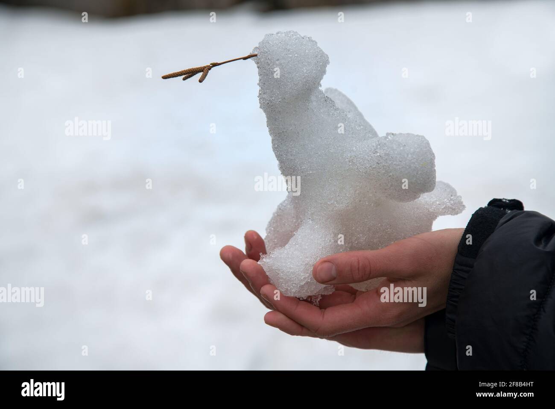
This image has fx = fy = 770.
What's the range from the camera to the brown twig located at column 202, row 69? 24.2 inches.
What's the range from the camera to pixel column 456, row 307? 23.7 inches.
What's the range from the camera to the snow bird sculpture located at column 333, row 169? 24.7 inches.
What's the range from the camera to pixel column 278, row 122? 24.4 inches.
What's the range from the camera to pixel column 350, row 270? 22.9 inches.
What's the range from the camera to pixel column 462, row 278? 23.5 inches.
